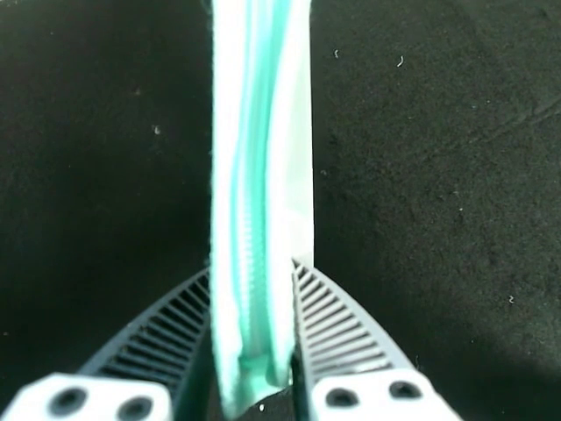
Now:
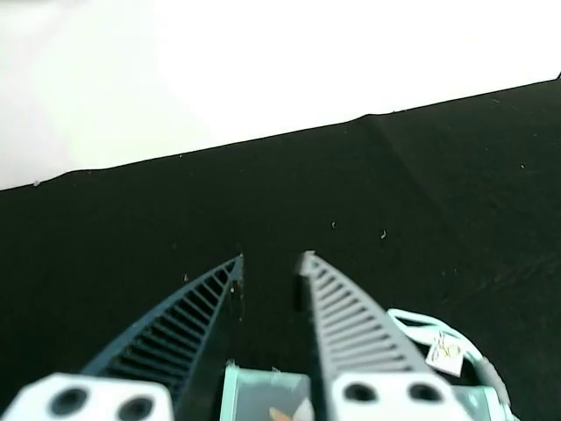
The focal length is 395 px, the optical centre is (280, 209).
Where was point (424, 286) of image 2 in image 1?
[450, 121]
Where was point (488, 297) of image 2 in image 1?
[525, 134]
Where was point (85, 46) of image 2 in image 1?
out of view
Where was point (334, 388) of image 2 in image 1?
on the gripper
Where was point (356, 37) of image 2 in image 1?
out of view
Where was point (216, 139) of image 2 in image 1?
out of view
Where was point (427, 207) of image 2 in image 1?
[463, 18]
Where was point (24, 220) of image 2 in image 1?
out of view
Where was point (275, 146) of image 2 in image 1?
out of view
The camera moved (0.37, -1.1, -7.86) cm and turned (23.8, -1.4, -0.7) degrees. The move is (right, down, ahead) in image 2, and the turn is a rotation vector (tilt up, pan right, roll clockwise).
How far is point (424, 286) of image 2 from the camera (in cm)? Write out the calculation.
Match in image 1: (450, 121)
Lens distortion: small
Corrected for the turn = (450, 121) rotated by (-23.8, 1.4, 0.7) degrees = (461, 290)
Disparity in x = 461 - 424 = 37 px
Pixels from centre = 461 - 280 = 181 px
Depth = (focal length * move right - pixels from centre * move ahead) / disparity = (395 * 0.37 - 181 * (-7.86)) / 37 = (146.15 - (-1422.66)) / 37 = 1568.81 / 37 = 42.4 cm
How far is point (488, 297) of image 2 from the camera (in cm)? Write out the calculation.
Match in image 1: (525, 134)
Lens distortion: small
Corrected for the turn = (525, 134) rotated by (-23.8, 1.4, 0.7) degrees = (541, 304)
Disparity in x = 541 - 488 = 53 px
Pixels from centre = 541 - 280 = 261 px
Depth = (focal length * move right - pixels from centre * move ahead) / disparity = (395 * 0.37 - 261 * (-7.86)) / 53 = (146.15 - (-2051.46)) / 53 = 2197.61 / 53 = 41.5 cm
